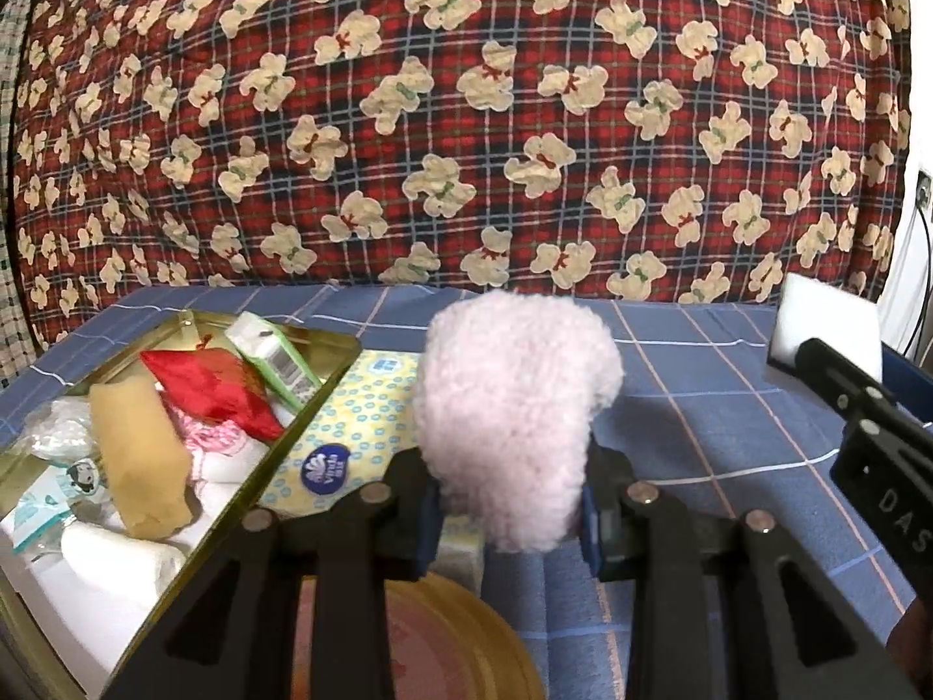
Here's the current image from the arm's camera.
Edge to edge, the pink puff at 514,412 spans 4.5 centimeters.
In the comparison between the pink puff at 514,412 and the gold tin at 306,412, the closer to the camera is the pink puff.
